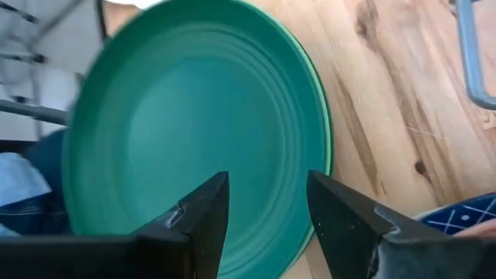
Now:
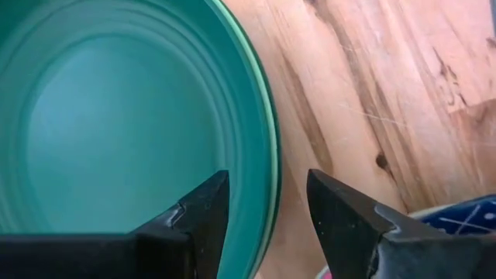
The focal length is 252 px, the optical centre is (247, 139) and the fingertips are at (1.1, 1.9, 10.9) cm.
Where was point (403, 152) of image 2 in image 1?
[440, 160]
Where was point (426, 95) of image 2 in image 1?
[463, 113]
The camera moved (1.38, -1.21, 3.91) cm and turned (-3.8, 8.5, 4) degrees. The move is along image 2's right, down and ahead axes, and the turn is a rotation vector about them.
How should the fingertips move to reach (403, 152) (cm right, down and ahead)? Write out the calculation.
Match in image 1: (440, 160)
Lens distortion: small
Corrected for the turn = (440, 160) rotated by (3.8, -8.5, -4) degrees = (386, 131)
Disparity in y = 131 - 152 = -21 px
Pixels from centre = 131 - 139 = -8 px
Depth = (focal length × move down - pixels from centre × move ahead) / disparity = (252 × (-1.21) - (-8) × 3.91) / (-21) = (-304.92 - (-31.28)) / (-21) = -273.64 / (-21) = 13.0 cm
Right of the camera = (x - centre x) × depth / focal length = (403 - 247) × 13.0 / 252 = 8.0 cm
Down from the camera = (y - centre y) × depth / focal length = (152 - 139) × 13.0 / 252 = 0.7 cm
Offset = (right, down, depth) - fingertips = (8.0, 0.7, 13.0) - (1.1, 1.9, 10.9) = (6.9, -1.2, 2.1) cm
Between the fingers? no
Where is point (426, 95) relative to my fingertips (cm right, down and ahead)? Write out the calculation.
Match in image 1: (463, 113)
Lens distortion: small
Corrected for the turn = (463, 113) rotated by (3.8, -8.5, -4) degrees = (404, 87)
Disparity in x = 404 - 426 = -22 px
Pixels from centre = 404 - 247 = 157 px
Depth = (focal length × move right - pixels from centre × move ahead) / disparity = (252 × 1.38 - 157 × 3.91) / (-22) = (347.76 - 613.87) / (-22) = -266.11 / (-22) = 12.1 cm
Right of the camera = (x - centre x) × depth / focal length = (426 - 247) × 12.1 / 252 = 8.6 cm
Down from the camera = (y - centre y) × depth / focal length = (95 - 139) × 12.1 / 252 = -2.1 cm
Offset = (right, down, depth) - fingertips = (8.6, -2.1, 12.1) - (1.1, 1.9, 10.9) = (7.5, -4.0, 1.2) cm
Between the fingers? no
